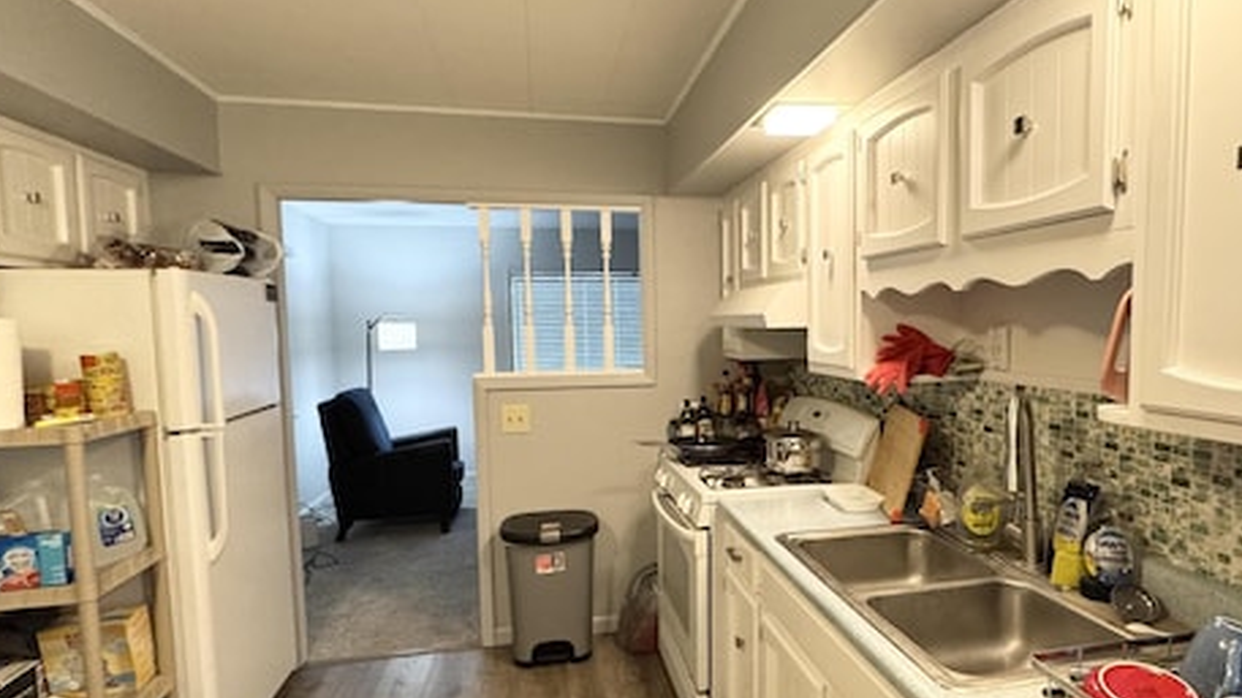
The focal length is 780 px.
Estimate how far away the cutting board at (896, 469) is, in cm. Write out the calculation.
Endpoints: (920, 413), (889, 518)
True size: about 32.2 cm
Size in pixels = sqrt((920 - 889)^2 + (518 - 413)^2) = 109 px
Depth = focal length * true size / size in pixels = 780 * 32.2 / 109 = 230.4 cm
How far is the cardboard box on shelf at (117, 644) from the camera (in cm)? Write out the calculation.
Endpoints: (38, 649), (155, 649)
True size: about 32.7 cm
Size in pixels = 155 - 38 = 117 px
Depth = focal length * true size / size in pixels = 780 * 32.7 / 117 = 218.0 cm
